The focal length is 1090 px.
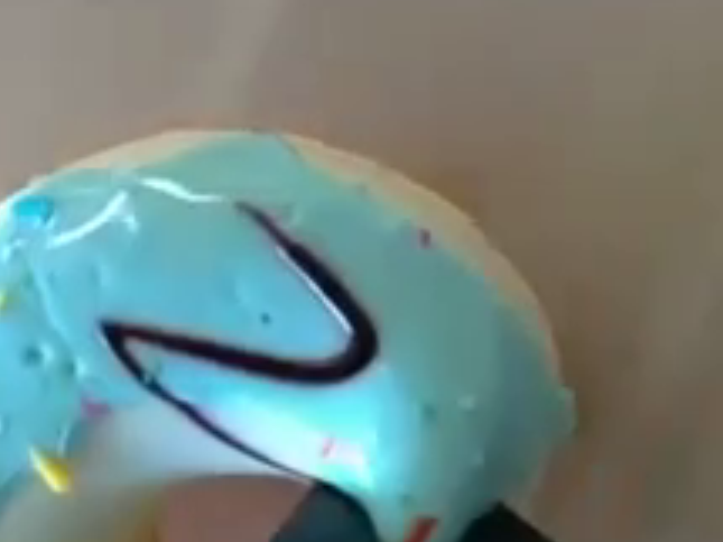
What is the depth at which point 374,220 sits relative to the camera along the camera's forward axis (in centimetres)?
10.3

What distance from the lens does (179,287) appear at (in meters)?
0.10

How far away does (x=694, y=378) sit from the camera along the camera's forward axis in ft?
0.47

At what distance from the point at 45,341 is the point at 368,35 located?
62 mm

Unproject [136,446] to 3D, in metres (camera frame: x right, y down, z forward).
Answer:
(-0.023, 0.018, 0.109)

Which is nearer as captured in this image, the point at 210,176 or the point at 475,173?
the point at 210,176

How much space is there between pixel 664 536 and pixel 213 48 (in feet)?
0.29

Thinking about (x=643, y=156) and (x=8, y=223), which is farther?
(x=643, y=156)

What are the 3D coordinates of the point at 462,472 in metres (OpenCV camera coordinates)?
(0.009, 0.018, 0.098)

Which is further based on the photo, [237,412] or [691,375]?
[691,375]

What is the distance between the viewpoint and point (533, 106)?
0.14m

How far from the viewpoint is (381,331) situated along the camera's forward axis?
101mm

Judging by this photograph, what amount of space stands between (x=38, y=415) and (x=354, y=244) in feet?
0.12

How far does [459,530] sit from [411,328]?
19 mm

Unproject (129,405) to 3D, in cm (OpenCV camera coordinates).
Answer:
(-2.3, 1.3, 10.7)

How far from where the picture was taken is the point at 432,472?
9.8 centimetres

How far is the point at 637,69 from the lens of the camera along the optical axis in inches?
5.56

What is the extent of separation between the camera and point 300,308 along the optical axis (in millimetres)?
102

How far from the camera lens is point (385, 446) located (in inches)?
3.91

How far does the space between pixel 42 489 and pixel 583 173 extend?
7.8cm
